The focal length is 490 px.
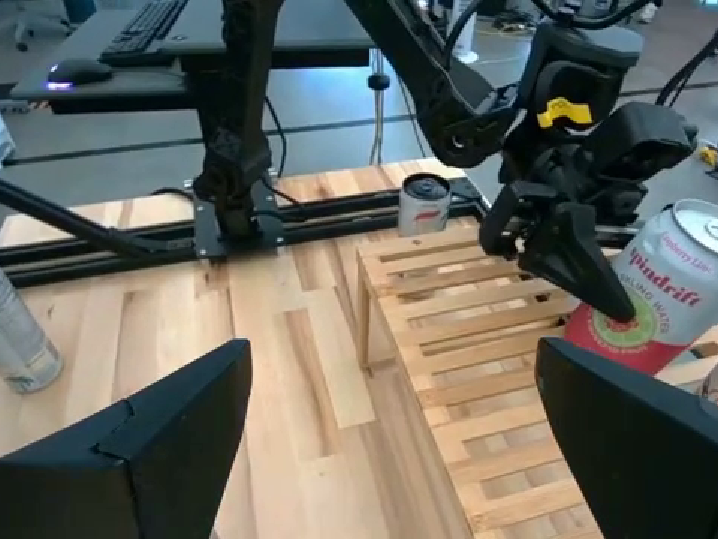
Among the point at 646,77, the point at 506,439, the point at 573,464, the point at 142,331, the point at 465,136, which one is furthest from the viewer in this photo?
the point at 646,77

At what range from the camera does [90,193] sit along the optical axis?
7.433 ft

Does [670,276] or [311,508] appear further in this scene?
[311,508]

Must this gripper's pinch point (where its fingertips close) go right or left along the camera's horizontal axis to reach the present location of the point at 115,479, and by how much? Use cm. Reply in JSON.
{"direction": "left", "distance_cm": 3.7}

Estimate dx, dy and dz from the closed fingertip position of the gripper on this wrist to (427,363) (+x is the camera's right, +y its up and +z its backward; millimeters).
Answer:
(40, -49, -242)

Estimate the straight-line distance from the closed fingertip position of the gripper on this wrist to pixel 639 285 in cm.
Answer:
24.1

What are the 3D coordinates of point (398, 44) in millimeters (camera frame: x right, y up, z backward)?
(33, 191, -408)

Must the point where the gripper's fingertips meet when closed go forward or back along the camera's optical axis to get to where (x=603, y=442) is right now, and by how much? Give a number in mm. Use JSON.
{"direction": "back", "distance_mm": 26}

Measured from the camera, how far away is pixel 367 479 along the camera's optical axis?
1.488 ft

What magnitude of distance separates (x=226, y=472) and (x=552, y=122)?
0.37 meters

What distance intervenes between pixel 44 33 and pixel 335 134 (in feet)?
10.55

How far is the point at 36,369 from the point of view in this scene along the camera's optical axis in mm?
500

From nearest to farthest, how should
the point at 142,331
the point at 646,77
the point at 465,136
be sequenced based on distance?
the point at 465,136 < the point at 142,331 < the point at 646,77

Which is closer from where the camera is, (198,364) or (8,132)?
(198,364)

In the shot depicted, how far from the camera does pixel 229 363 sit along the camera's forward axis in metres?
0.09

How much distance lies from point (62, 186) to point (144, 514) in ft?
8.87

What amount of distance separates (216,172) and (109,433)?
0.58 meters

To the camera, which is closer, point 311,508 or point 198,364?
point 198,364

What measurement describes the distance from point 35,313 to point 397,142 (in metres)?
2.33

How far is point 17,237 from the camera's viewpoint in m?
0.70

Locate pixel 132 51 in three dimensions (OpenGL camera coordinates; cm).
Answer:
(-49.5, 47.5, -104.0)

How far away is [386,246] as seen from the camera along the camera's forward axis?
448 millimetres

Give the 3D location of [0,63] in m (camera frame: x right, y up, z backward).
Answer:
(-2.726, 1.566, -3.597)

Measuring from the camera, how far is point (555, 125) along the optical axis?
0.38 meters

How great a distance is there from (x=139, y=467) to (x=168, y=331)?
56.8 centimetres

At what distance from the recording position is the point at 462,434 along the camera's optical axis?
30.9cm

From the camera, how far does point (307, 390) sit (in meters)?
0.53
